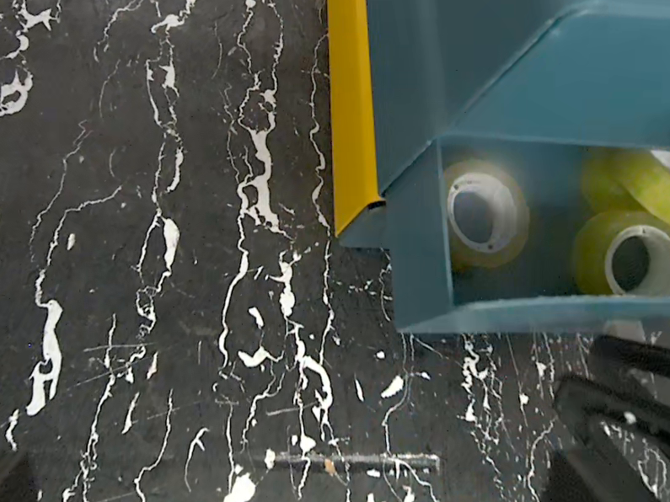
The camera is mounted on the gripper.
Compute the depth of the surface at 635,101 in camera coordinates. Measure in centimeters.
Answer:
Roughly 19 cm from the viewpoint.
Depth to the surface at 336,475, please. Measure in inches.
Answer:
Around 13 in.
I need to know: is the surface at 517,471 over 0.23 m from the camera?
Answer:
yes
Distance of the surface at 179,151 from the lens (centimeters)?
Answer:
I'd say 33 cm.
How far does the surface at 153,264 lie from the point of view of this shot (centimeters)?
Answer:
Maybe 32 cm.
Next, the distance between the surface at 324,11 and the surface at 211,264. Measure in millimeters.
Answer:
I get 188 mm.
